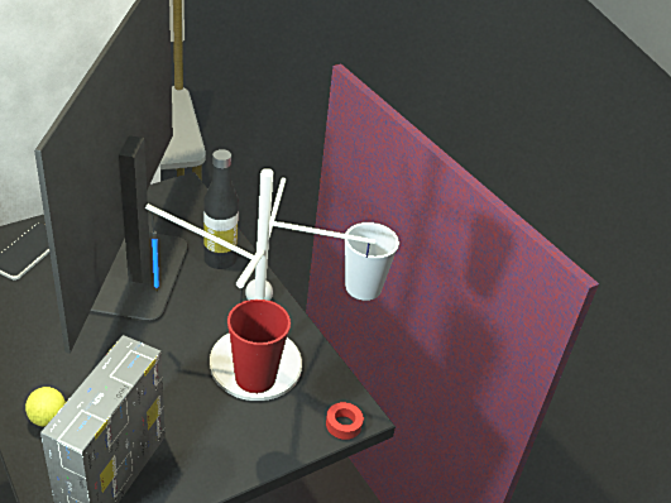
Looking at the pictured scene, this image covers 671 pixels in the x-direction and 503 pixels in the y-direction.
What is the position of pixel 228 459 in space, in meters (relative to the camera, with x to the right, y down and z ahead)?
(-0.156, 0.303, 1.269)

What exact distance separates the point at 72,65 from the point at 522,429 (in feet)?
3.661

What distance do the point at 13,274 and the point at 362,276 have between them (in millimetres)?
650

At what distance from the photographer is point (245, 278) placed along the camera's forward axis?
1.129 metres

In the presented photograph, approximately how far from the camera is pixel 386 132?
1733 mm

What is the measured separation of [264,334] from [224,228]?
0.368 m

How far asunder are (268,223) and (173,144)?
1426 mm

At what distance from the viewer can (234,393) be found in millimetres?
1349

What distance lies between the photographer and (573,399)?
2583 millimetres

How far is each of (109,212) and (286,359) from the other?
0.366 meters

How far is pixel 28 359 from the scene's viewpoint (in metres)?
1.365

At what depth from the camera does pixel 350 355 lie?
2.156m

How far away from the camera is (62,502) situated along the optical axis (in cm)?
112.9

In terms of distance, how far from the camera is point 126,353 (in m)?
1.149

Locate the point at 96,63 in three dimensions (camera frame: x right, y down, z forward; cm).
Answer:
(-32.7, -25.8, 117.2)

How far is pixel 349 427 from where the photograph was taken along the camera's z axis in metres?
1.313

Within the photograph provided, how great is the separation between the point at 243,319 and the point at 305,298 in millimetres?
1615

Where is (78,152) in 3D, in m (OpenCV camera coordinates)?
(-0.344, -0.134, 1.149)
